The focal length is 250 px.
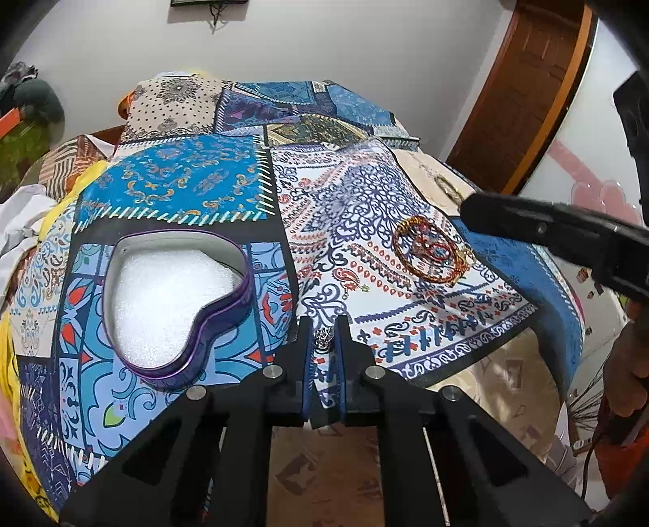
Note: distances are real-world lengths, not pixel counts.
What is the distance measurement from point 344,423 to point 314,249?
13.2 cm

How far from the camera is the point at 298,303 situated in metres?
0.138

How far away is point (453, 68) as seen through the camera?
4.199ft

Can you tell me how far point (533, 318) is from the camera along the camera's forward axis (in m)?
0.125

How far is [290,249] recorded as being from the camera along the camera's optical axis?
7.85 inches

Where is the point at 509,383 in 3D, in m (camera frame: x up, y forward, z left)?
(-0.066, 0.095, -0.100)

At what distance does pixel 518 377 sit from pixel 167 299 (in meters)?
0.208

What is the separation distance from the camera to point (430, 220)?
21.2cm

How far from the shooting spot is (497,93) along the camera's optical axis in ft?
4.164

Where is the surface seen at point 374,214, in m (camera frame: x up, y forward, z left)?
(0.036, 0.190, -0.038)

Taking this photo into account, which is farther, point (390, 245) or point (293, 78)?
point (293, 78)

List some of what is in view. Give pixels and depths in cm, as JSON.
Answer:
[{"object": "quilt", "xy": [406, 243], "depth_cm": 18.2}, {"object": "heart tin", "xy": [179, 304], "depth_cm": 12.4}]

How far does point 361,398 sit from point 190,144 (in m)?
0.368

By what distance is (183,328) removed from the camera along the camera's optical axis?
112 mm

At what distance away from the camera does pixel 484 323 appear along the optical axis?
0.421ft

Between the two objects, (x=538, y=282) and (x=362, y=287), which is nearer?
(x=362, y=287)

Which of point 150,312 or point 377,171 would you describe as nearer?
point 150,312

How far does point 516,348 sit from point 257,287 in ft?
0.578
